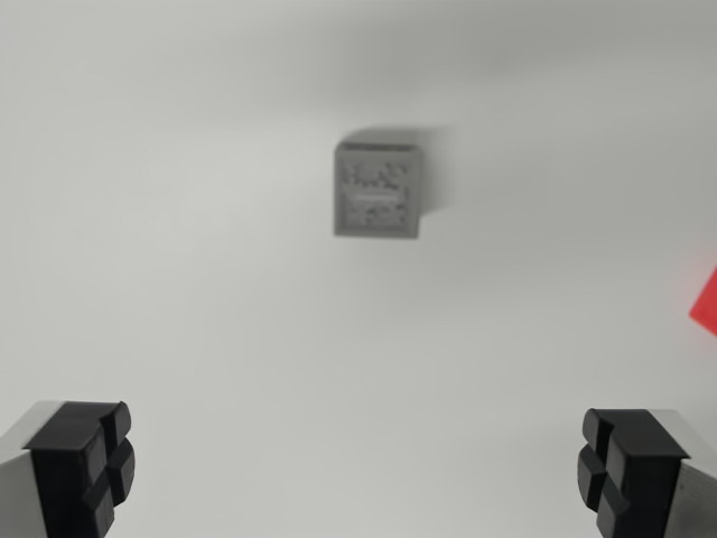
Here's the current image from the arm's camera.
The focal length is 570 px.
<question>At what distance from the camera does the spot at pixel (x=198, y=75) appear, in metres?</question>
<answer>0.385 m</answer>
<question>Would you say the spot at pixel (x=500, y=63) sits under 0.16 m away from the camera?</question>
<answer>No</answer>
